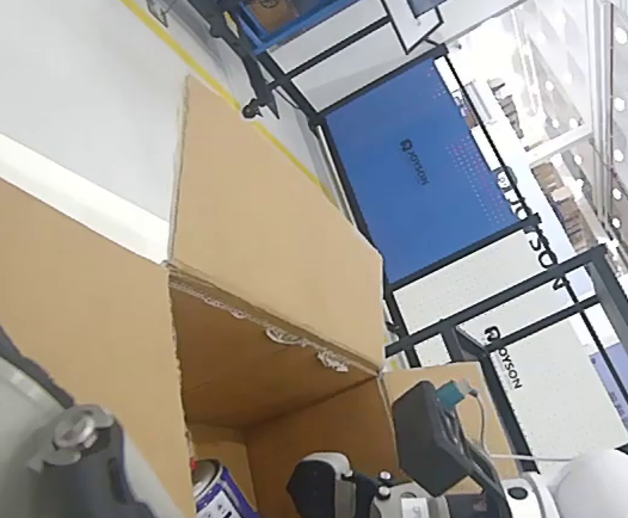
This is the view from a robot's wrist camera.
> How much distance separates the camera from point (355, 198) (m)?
approximately 3.74 meters
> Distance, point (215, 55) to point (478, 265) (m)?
approximately 1.82 meters
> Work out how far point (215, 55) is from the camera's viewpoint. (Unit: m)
approximately 2.99 meters
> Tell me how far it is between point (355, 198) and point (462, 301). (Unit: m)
approximately 0.99 meters
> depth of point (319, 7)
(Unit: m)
approximately 3.30 meters
